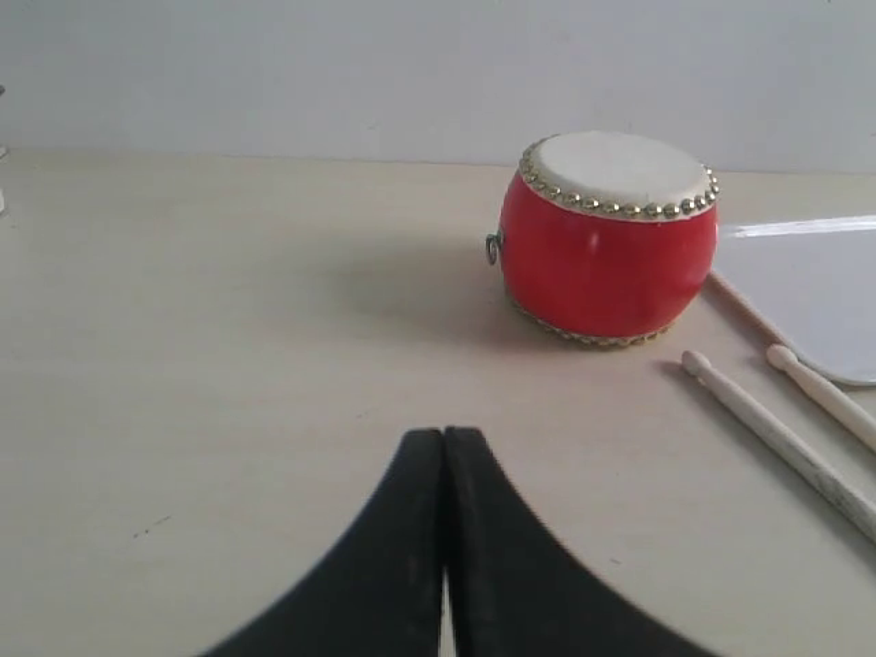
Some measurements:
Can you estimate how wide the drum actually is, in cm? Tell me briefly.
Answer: Around 13.4 cm across.
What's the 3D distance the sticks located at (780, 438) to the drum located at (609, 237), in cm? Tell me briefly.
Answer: 14.4 cm
